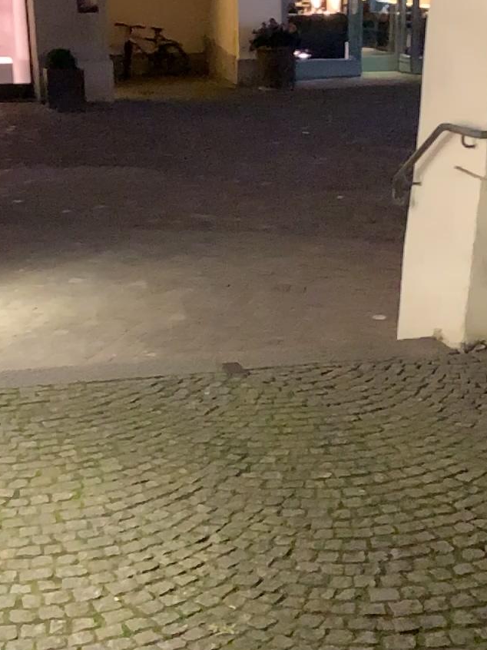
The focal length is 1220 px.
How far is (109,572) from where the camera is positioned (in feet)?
9.72

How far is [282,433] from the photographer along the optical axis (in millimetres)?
3900

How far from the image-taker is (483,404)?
4089 mm

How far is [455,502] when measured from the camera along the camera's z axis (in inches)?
130

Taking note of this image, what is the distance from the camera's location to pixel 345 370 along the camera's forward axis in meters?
4.56

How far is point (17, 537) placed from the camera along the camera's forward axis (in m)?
3.17
